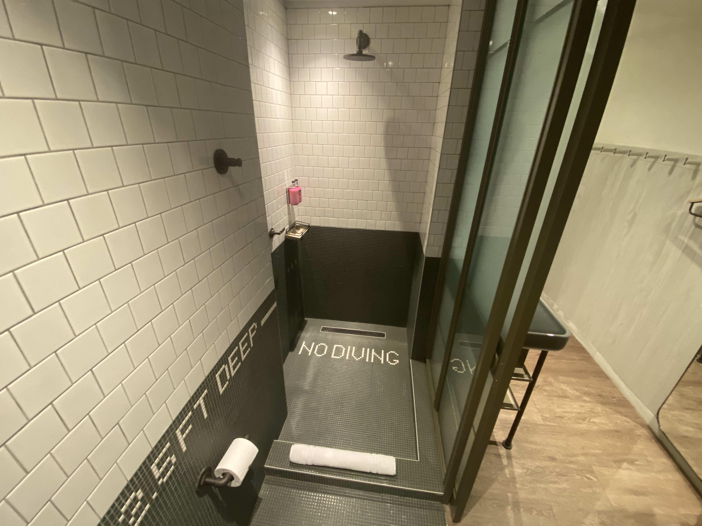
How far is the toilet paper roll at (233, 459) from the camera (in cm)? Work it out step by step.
Edge pixels: (254, 444), (228, 485)
Real size ≈ 19.9 cm
Size in the image = √((254 - 228)² + (485 - 444)²) = 49 px
Focal length ≈ 290 px
Depth = focal length · real size / size in the image = 290 · 19.9 / 49 = 117.8 cm
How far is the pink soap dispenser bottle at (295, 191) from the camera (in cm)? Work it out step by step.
Edge pixels: (294, 178), (296, 205)
Real size ≈ 20.0 cm
Size in the image = √((296 - 294)² + (205 - 178)²) = 27 px
Depth = focal length · real size / size in the image = 290 · 20.0 / 27 = 214.8 cm
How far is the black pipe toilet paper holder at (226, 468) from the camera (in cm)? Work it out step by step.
Edge pixels: (197, 489), (249, 440)
Real size ≈ 26.7 cm
Size in the image = √((249 - 197)² + (489 - 440)²) = 71 px
Depth = focal length · real size / size in the image = 290 · 26.7 / 71 = 109.1 cm
